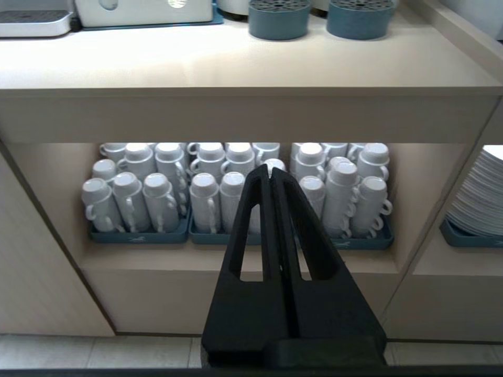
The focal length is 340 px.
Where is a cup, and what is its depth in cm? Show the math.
Pixel: (129, 198)
Endpoints: (124, 173), (137, 232)
Span in the image = sqrt((137 - 124)^2 + (232 - 173)^2) = 60 px
Actual span ≈ 16.4 cm
Distance from the camera = focal length * actual span / span in the image = 340 * 16.4 / 60 = 92.9 cm
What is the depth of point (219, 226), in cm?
92.1
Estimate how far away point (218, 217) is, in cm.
89.7
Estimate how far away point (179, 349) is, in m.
1.122
